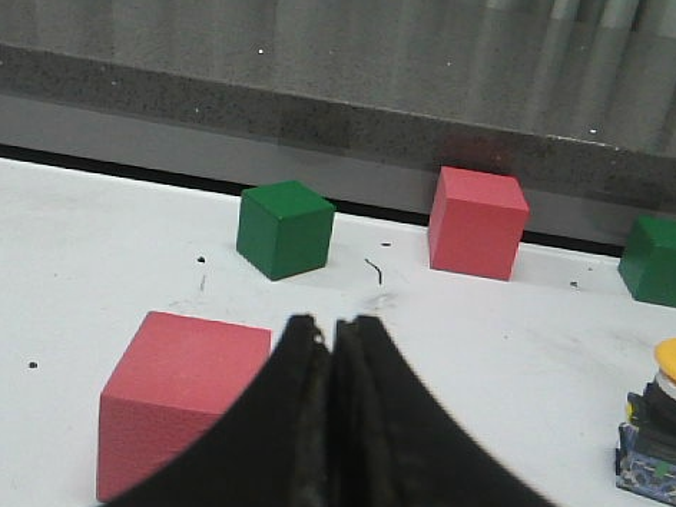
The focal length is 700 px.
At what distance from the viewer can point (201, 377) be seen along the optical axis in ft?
0.980

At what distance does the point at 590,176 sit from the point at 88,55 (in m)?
0.411

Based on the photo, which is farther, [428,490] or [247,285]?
[247,285]

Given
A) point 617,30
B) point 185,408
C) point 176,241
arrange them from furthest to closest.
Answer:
point 617,30
point 176,241
point 185,408

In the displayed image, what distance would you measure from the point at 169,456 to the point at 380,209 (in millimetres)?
340

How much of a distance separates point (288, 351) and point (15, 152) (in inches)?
22.09

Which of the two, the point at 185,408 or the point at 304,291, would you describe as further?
the point at 304,291

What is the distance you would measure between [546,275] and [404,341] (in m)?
0.162

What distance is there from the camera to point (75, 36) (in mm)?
590

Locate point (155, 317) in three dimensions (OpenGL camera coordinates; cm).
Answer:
(-8.4, -2.9, -32.8)

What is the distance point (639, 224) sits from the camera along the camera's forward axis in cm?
53.8

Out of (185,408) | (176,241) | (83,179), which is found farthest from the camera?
(83,179)

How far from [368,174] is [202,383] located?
314mm

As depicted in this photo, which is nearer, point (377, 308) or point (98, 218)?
point (377, 308)

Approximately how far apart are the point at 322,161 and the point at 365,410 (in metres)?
0.490

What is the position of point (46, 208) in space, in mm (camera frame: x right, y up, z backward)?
(-216, 34, -523)

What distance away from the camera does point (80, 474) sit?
0.322m

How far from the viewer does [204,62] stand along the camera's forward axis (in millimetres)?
584

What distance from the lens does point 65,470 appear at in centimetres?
32.3

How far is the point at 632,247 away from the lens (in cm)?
54.7

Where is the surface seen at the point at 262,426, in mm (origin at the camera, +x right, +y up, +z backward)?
(-9, -20, -83)

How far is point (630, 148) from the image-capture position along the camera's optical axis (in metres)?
0.547

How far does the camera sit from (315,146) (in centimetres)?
56.7
